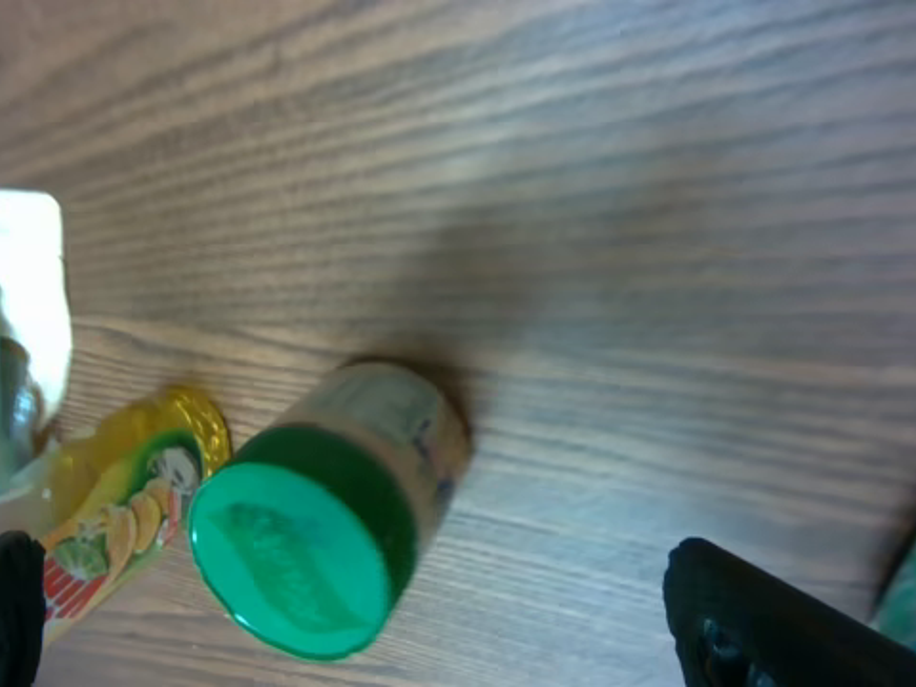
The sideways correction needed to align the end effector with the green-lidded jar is 1.4 cm to the left.
